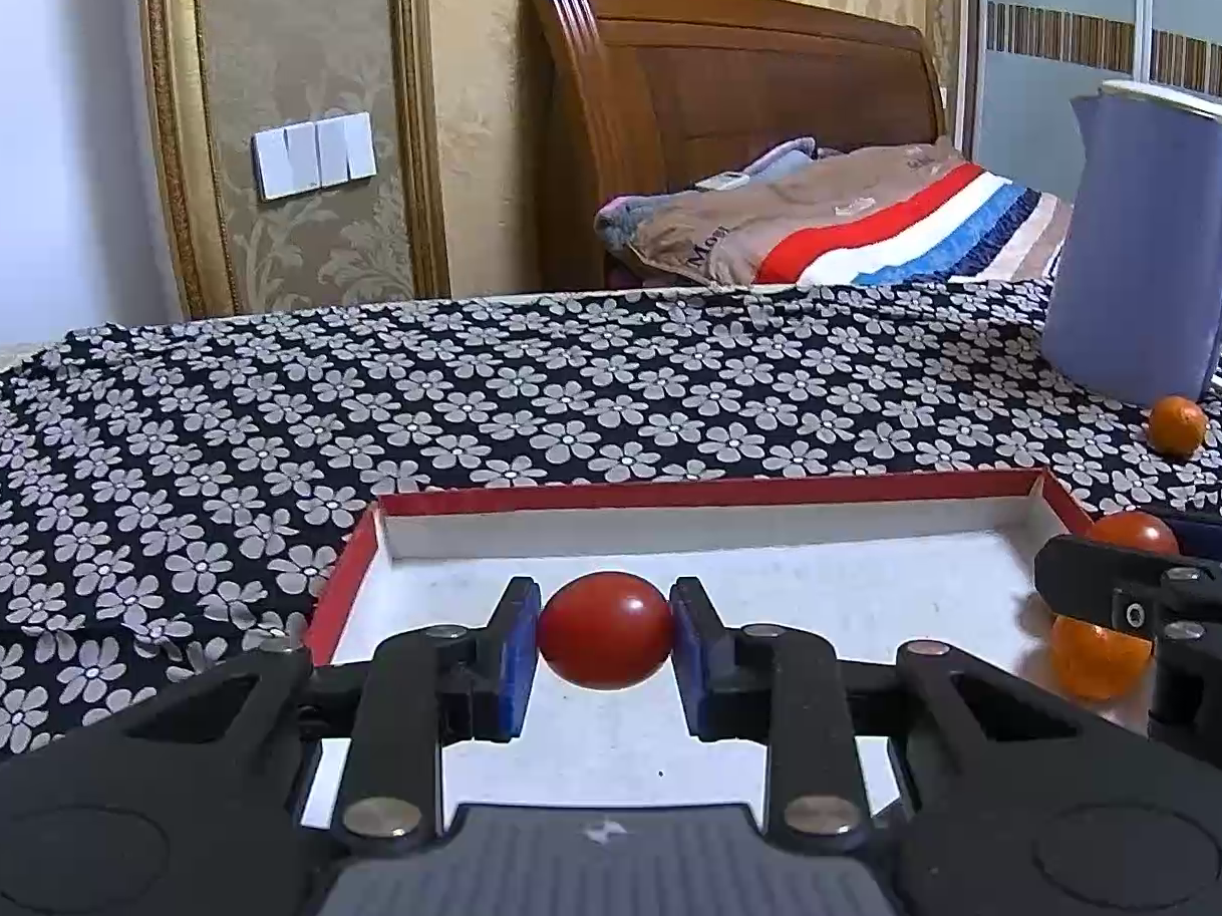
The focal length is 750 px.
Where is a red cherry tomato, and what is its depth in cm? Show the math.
Pixel: (608, 624)
Endpoints: (604, 571), (604, 688)
Size in pixels = 688 − 571 = 117 px
Physical size ≈ 2.2 cm
Depth = focal length × physical size / size in pixels = 750 × 2.2 / 117 = 14.1 cm
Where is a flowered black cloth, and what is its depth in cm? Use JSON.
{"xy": [145, 502], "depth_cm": 37.2}
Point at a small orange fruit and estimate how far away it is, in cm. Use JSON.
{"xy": [1176, 424], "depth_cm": 38.8}
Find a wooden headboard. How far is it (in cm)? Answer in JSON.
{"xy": [674, 85], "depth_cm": 131.2}
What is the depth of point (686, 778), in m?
0.230
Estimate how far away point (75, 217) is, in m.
0.759
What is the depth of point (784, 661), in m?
0.095
